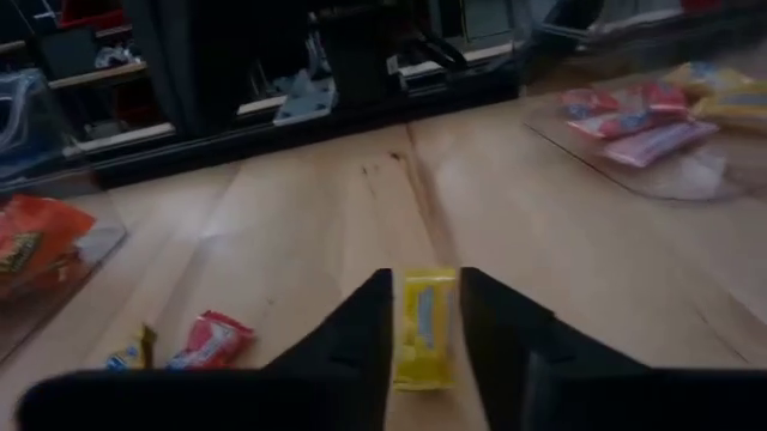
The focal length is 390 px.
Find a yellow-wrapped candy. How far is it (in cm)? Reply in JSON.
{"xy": [424, 363], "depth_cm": 12.1}
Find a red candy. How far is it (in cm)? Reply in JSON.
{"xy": [219, 335], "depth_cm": 15.2}
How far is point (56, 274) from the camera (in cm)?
20.7
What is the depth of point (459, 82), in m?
0.31
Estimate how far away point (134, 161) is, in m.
0.33
